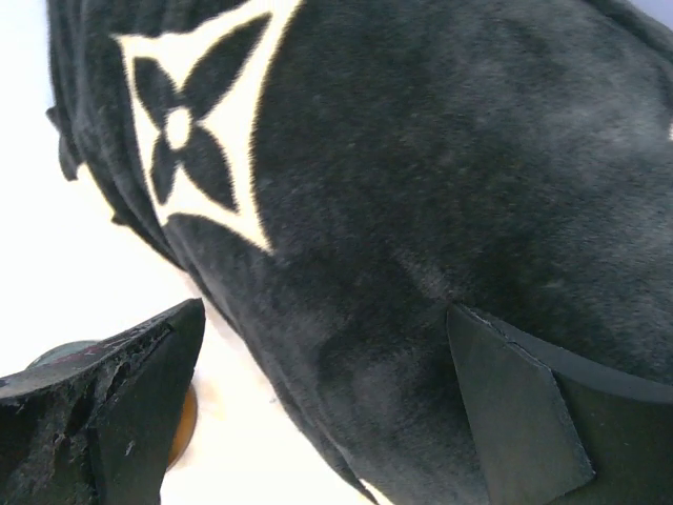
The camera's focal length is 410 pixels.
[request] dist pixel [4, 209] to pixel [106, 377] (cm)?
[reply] 44.5 centimetres
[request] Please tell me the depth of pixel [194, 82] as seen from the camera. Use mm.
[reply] 192 millimetres
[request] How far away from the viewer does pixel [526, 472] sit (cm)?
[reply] 9.0 centimetres
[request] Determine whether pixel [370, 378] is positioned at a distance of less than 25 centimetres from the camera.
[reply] yes
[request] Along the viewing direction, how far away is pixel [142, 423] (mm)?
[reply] 102 millimetres
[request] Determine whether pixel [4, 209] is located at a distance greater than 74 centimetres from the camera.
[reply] no
